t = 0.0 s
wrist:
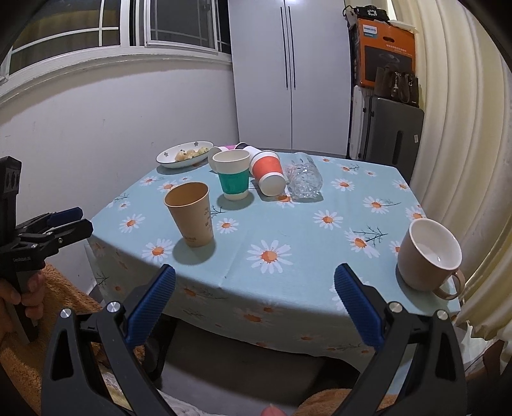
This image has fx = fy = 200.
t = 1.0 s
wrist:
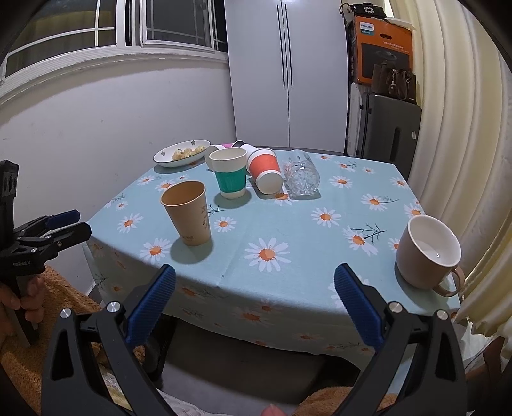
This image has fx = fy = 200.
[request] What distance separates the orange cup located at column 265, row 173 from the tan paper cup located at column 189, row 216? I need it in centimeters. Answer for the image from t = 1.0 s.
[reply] 18.2
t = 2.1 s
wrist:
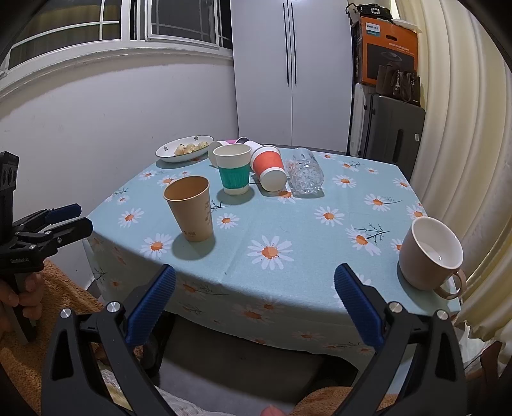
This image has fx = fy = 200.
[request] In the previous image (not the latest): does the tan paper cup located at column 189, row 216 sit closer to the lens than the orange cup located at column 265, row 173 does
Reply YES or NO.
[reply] YES
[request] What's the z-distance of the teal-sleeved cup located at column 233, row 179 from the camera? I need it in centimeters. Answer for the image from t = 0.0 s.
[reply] 38.2
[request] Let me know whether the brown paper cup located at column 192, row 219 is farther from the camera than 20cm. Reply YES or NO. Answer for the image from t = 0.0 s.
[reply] YES
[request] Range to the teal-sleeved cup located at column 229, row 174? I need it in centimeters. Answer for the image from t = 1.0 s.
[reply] 37.4
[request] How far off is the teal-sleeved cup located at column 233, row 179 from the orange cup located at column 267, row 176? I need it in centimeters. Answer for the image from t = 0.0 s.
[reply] 6.8
